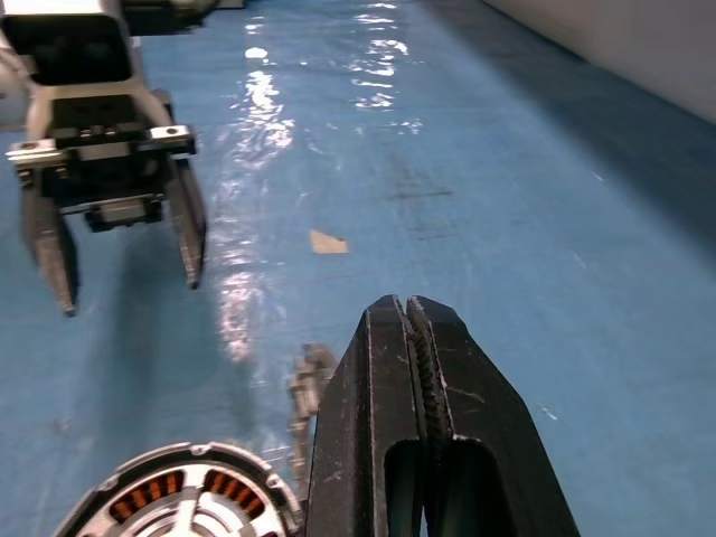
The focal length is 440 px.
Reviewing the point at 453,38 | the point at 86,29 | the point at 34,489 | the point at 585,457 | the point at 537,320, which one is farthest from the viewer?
the point at 453,38

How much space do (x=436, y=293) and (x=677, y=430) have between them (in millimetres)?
150

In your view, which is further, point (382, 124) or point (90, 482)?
point (382, 124)

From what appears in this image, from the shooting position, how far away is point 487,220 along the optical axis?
1.160 feet

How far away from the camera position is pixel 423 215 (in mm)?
355

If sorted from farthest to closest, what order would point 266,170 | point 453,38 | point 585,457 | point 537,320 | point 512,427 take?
1. point 453,38
2. point 266,170
3. point 537,320
4. point 585,457
5. point 512,427

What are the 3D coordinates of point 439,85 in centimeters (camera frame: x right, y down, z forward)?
(10.5, -22.1, 53.4)

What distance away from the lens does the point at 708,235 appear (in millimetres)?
351

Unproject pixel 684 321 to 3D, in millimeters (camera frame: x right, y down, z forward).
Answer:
(219, 35, 288)

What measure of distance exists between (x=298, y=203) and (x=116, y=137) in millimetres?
170

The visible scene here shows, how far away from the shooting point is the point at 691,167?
42.2 centimetres

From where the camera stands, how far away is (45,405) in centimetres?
22.5

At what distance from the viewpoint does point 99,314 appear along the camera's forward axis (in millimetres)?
268

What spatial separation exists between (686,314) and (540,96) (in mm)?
329

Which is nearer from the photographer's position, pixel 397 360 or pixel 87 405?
pixel 397 360

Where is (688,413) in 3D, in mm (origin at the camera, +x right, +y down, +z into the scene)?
(186, 80, 241)

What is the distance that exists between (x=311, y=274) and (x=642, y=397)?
211mm

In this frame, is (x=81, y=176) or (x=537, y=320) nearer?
(x=81, y=176)

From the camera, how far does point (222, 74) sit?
534mm

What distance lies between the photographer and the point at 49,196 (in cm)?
19.5

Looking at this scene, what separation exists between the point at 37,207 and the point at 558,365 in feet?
0.916

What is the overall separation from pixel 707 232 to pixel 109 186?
431 mm

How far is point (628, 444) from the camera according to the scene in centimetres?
22.7
